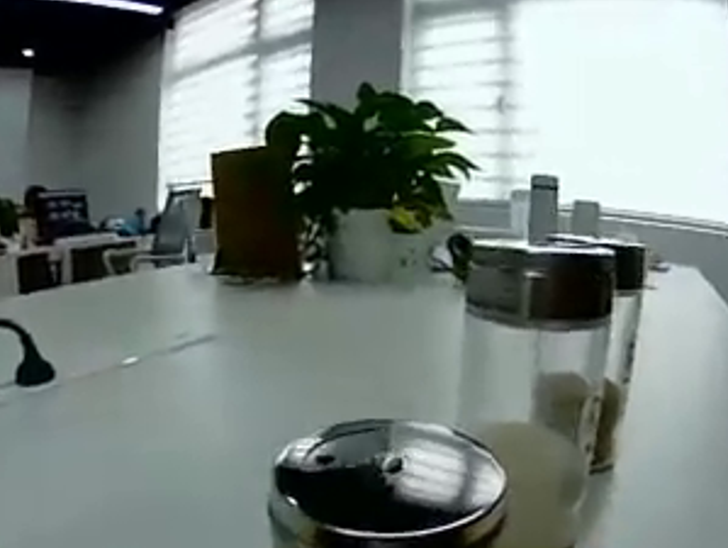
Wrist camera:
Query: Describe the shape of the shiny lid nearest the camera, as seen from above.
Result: Round, like a disc
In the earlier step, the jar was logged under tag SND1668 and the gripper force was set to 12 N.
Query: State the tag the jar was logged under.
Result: SND1668
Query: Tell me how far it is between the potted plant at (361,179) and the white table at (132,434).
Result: 67 cm
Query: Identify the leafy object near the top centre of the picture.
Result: It is a green plant in a light-coloured pot.
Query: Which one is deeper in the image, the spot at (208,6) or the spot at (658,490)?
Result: The spot at (208,6)
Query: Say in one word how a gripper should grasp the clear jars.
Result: Gently
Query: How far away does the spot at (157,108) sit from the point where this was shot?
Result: 407 cm
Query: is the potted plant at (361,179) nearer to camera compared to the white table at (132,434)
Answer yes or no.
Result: No
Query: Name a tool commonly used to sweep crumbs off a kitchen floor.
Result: A broom
